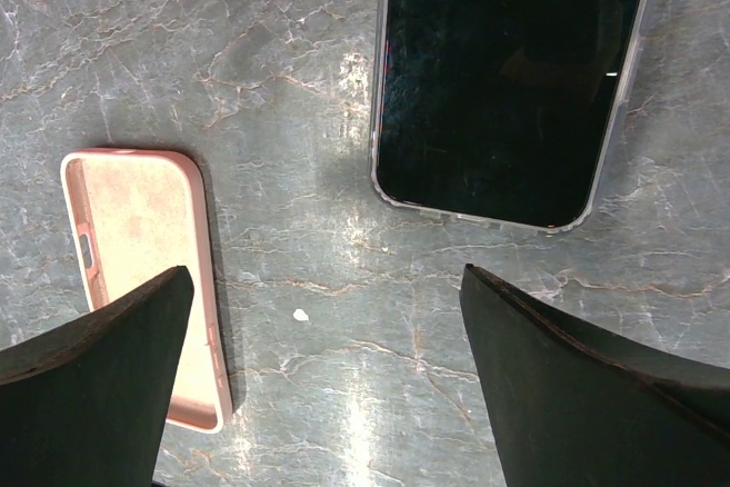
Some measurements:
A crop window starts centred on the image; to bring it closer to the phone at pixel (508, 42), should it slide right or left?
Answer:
Right
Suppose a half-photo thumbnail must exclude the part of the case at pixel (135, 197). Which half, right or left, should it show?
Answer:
Right
